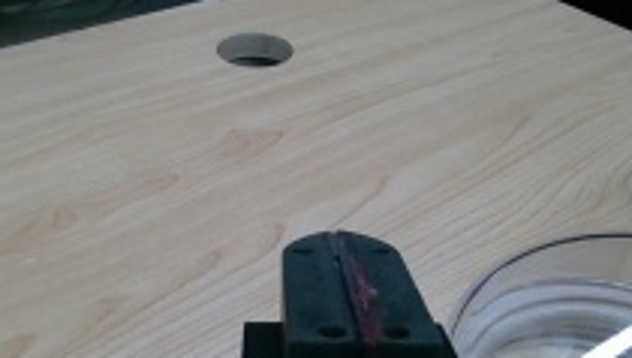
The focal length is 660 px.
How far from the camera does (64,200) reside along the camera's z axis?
0.297 m

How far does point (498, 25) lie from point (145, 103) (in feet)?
0.865

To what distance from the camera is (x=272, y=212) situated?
0.303m

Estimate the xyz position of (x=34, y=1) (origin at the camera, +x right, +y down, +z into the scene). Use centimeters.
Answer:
(-67.8, -42.4, 157.7)

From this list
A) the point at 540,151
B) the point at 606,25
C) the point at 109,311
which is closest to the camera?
the point at 109,311

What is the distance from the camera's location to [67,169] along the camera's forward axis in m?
0.315

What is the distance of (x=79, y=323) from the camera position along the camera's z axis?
9.43 inches

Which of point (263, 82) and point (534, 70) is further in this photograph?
point (534, 70)

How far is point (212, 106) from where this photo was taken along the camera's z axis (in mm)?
373

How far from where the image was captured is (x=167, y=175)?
12.50 inches

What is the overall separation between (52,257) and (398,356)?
22.4 centimetres

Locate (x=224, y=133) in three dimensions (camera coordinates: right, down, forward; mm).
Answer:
(-50, -24, 352)

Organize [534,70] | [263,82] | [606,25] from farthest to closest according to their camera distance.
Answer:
1. [606,25]
2. [534,70]
3. [263,82]

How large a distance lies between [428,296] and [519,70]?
223mm

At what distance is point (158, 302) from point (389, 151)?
15.4 cm

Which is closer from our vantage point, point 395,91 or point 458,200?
point 458,200

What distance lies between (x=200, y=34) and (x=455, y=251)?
242 millimetres

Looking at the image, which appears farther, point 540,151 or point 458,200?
point 540,151

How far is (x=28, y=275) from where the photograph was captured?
257mm

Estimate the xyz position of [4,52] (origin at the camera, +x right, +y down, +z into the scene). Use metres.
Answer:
(-0.194, -0.079, 0.405)

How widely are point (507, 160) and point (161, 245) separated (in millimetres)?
186

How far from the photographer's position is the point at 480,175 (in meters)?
0.339

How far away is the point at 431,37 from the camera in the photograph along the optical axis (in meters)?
0.467
